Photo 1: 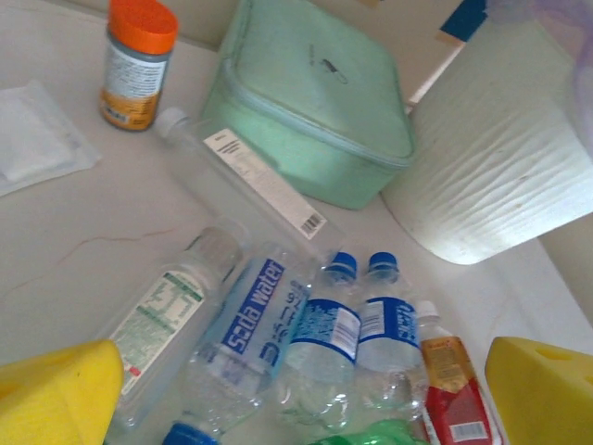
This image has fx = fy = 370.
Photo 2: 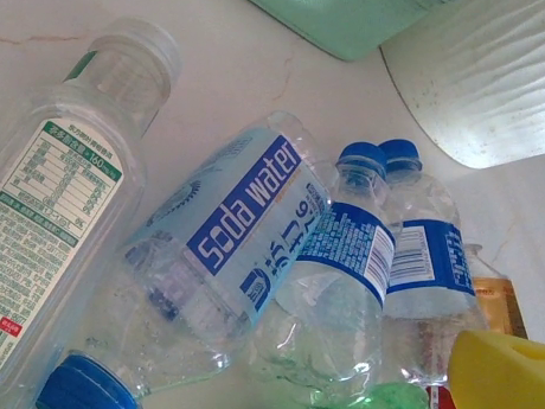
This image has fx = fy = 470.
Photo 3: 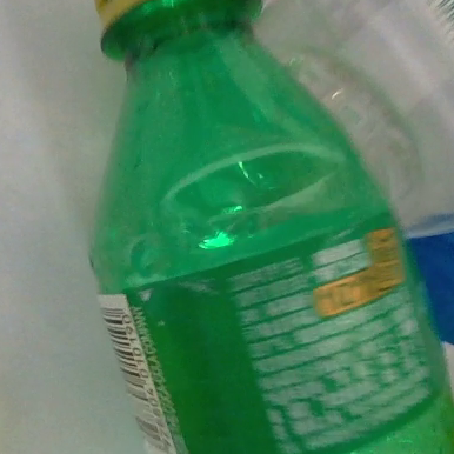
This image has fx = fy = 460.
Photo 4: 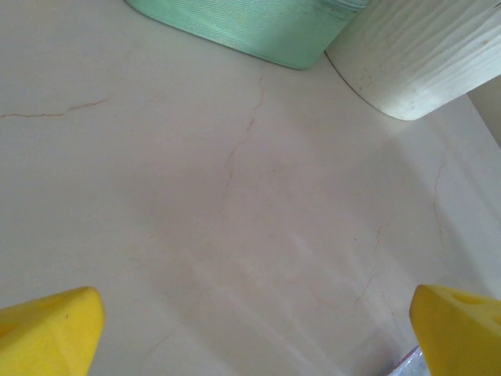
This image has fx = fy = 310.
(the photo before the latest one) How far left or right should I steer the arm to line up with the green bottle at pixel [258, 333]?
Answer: right: 0.2 in
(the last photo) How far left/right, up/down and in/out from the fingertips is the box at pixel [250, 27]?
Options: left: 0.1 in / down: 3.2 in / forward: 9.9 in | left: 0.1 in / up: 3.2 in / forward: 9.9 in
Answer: left: 0.1 in / up: 3.2 in / forward: 9.9 in
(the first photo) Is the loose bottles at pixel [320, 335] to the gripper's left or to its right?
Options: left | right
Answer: right
